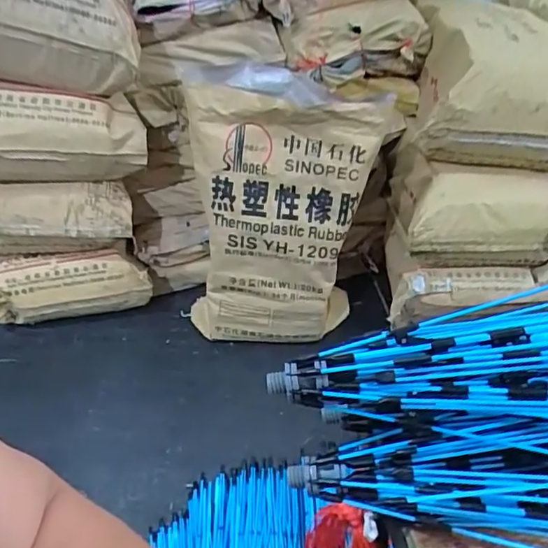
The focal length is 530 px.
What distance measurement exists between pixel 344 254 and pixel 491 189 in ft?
2.004

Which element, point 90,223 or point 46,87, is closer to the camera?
point 46,87

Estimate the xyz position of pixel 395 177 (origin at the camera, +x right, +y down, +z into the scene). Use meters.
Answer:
(0.429, -0.340, 1.870)

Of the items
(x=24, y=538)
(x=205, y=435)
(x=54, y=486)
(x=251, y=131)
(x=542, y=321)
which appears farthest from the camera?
(x=205, y=435)

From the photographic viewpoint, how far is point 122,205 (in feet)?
5.384

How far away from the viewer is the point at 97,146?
1497 mm

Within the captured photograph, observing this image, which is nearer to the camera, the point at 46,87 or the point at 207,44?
the point at 46,87

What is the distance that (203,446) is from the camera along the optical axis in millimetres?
1416

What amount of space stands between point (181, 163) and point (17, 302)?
0.697 metres

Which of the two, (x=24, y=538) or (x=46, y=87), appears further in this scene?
(x=46, y=87)

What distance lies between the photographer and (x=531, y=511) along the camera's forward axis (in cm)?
30.6

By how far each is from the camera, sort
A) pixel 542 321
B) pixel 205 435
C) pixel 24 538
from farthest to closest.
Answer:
1. pixel 205 435
2. pixel 542 321
3. pixel 24 538

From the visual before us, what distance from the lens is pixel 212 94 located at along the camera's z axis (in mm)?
1240

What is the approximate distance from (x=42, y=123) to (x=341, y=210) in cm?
87.8

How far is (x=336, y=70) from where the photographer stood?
58.73 inches

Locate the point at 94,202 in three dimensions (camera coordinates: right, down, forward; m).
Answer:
(-0.557, -0.222, 1.636)

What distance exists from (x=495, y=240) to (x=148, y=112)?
3.736 feet

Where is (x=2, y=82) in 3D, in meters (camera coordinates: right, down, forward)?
(-0.774, -0.547, 1.506)

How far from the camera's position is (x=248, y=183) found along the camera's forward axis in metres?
1.334

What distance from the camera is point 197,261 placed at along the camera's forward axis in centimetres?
190.1

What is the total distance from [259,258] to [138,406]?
59.8 centimetres

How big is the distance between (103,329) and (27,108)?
737 millimetres

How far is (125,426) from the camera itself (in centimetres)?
154.8
